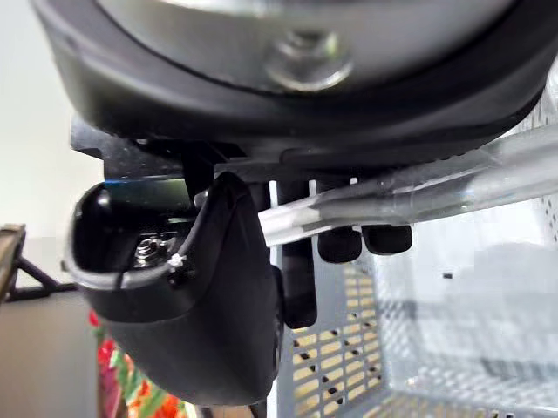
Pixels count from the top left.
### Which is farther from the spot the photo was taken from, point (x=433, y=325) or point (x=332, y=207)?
point (x=433, y=325)

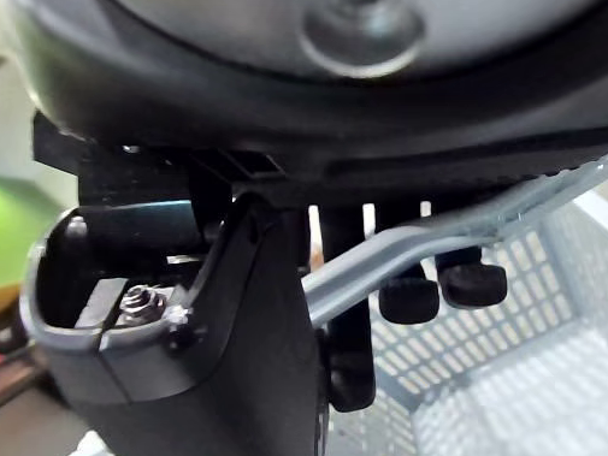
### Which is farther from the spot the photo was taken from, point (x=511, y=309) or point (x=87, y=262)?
point (x=511, y=309)

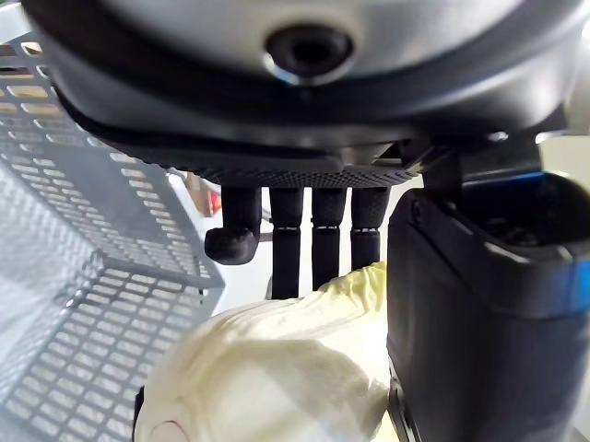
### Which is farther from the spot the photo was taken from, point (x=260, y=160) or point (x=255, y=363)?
point (x=255, y=363)

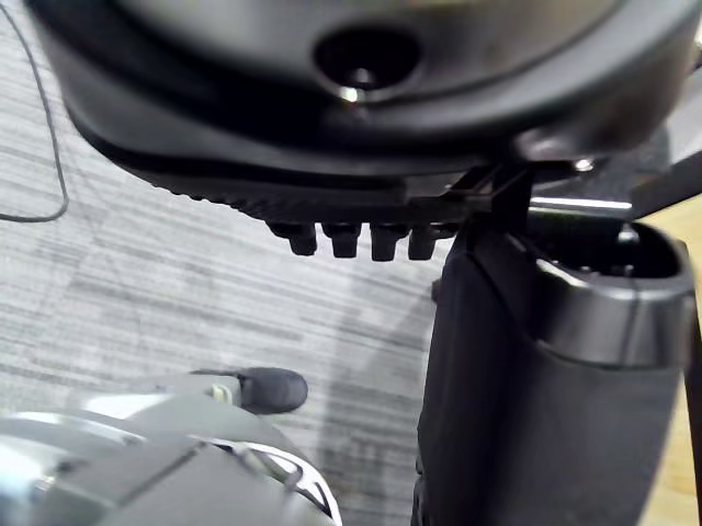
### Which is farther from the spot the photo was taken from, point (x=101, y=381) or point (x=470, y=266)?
point (x=101, y=381)

